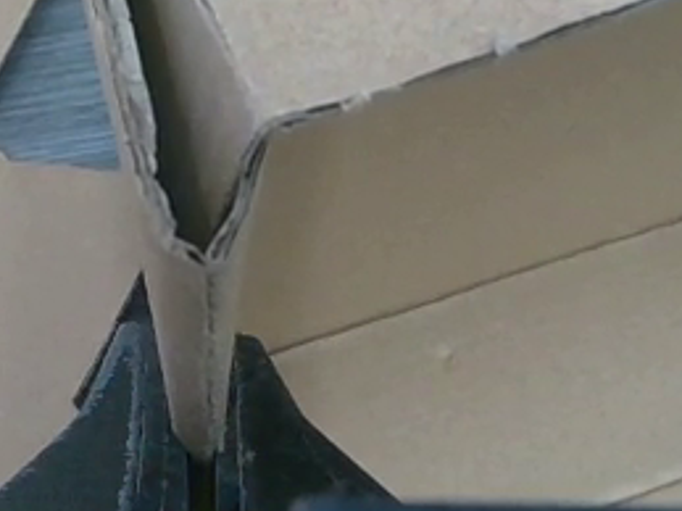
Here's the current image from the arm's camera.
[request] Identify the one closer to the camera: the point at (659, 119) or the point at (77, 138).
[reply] the point at (659, 119)
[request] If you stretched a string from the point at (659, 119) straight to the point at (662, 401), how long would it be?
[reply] about 7.0 centimetres
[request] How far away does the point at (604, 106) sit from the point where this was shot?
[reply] about 20.5 centimetres
